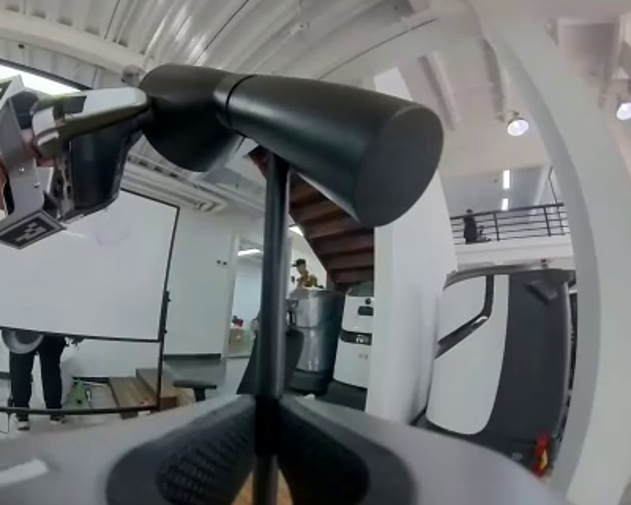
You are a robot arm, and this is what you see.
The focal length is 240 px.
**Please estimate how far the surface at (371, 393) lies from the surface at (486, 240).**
Roughly 616.8 centimetres in a straight line.

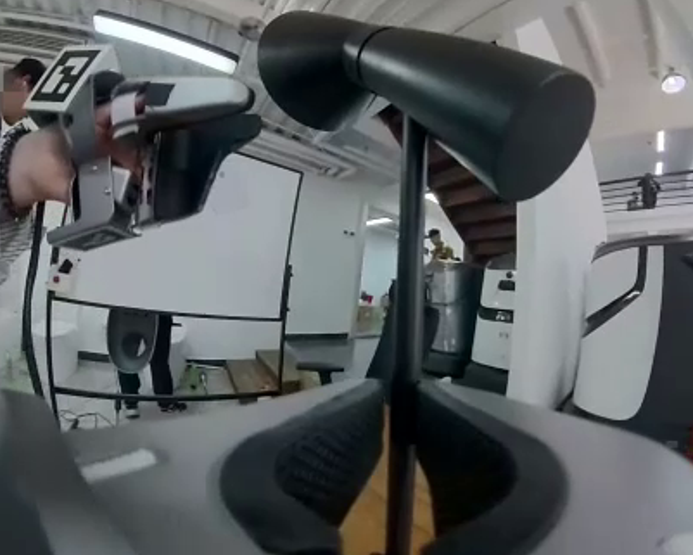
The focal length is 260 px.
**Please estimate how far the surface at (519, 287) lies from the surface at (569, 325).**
Roughly 70.8 centimetres in a straight line.

